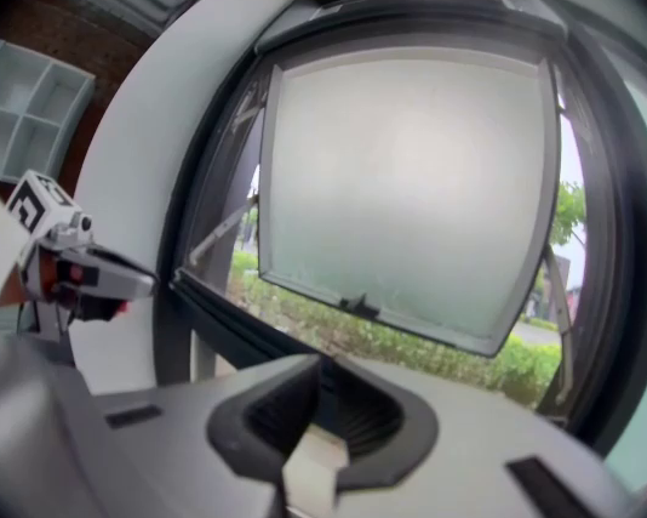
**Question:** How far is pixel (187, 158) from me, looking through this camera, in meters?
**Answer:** 0.400

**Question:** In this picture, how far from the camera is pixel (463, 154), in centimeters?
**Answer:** 33.0

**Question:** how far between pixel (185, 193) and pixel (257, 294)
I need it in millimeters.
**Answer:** 1805

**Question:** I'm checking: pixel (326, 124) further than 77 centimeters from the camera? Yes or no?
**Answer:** no

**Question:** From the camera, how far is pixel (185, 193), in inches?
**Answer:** 16.1

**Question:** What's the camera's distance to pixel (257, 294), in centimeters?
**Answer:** 206.1

